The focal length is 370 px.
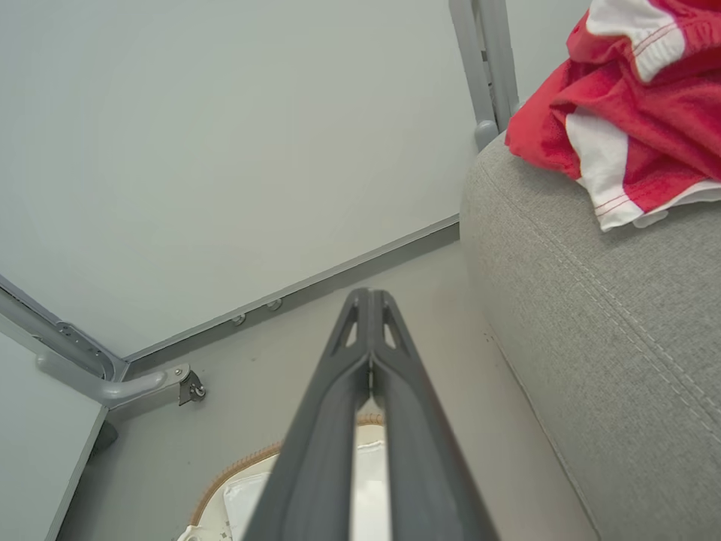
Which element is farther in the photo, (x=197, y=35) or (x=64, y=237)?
(x=64, y=237)

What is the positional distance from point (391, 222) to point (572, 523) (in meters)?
0.581

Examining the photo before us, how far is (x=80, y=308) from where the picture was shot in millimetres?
826

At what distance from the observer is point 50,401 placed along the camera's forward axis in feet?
2.304

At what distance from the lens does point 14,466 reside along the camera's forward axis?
1.935 feet

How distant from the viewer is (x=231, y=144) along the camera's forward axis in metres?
0.656

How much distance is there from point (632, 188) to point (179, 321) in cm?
90.9

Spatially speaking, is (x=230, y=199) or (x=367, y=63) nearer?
(x=367, y=63)

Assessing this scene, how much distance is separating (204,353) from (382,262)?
53.0 centimetres

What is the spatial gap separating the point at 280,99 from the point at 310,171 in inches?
5.11

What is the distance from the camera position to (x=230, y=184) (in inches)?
27.45

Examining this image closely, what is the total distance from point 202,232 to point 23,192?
1.049 feet

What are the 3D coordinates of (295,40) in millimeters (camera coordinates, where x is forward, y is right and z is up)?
(577, -99, 349)

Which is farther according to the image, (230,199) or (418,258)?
(418,258)

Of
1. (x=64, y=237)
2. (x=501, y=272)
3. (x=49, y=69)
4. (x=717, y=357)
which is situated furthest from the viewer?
(x=64, y=237)

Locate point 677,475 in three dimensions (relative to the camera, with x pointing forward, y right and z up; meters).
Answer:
(0.167, 0.157, -0.101)

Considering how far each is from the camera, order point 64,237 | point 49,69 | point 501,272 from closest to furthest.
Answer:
point 501,272
point 49,69
point 64,237

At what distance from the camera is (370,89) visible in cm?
62.8

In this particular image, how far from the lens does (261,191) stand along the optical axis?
710 millimetres

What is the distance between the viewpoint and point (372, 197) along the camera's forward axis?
29.25 inches

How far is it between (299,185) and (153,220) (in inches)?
11.73

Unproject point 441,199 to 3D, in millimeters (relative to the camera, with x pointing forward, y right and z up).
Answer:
(761, 166, 145)

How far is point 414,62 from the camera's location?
611 mm
